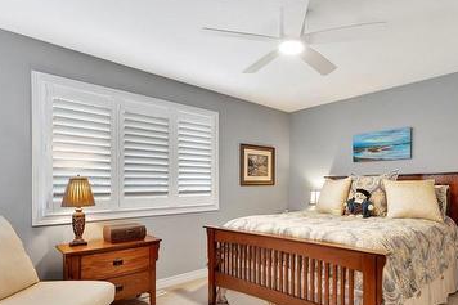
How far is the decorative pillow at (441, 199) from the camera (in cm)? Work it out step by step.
Edges: (444, 185), (443, 218)
Actual size ≈ 36.1 cm
Size in the image = √((444 − 443)² + (218 − 185)²) = 33 px
Focal length ≈ 290 px
Depth = focal length × actual size / size in the image = 290 × 36.1 / 33 = 317.2 cm
